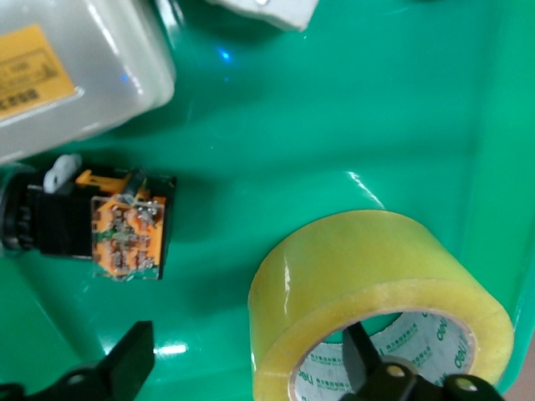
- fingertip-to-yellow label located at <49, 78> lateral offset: 38 millimetres to the left
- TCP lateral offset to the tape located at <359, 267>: 44 millimetres to the right
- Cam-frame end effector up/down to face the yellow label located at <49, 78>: Up
